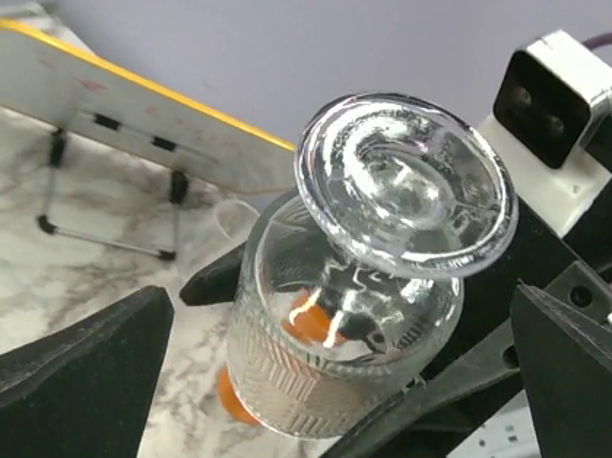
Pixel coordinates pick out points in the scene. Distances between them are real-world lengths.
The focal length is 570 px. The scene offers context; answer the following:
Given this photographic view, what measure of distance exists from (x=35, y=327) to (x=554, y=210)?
503 mm

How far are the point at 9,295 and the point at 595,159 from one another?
54.1cm

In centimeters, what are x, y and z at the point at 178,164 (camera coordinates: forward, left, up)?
(74.4, 15.9, 8.2)

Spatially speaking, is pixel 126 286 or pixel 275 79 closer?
pixel 126 286

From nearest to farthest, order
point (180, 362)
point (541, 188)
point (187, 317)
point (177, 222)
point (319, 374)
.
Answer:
point (319, 374)
point (541, 188)
point (180, 362)
point (187, 317)
point (177, 222)

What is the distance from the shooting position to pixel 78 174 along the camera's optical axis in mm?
715

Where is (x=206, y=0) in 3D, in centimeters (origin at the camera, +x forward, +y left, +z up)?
(81.0, 13.6, 31.8)

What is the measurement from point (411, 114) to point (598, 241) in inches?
7.16

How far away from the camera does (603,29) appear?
0.61m

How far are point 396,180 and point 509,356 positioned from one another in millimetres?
96

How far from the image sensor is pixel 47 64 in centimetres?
49.5

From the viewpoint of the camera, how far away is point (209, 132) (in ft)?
1.86

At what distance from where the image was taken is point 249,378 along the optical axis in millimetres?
187

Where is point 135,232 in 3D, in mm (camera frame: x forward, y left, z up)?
(707, 202, -4)

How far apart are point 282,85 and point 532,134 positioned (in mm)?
627

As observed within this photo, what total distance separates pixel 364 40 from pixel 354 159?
0.65 m

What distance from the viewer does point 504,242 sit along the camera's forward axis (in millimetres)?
123

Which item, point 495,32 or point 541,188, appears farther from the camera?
point 495,32

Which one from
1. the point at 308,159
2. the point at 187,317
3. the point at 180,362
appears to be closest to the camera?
the point at 308,159

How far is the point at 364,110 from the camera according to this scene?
0.14 metres

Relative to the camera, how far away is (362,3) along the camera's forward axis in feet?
2.35

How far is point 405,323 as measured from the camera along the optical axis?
0.535 ft

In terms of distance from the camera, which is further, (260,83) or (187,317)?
(260,83)
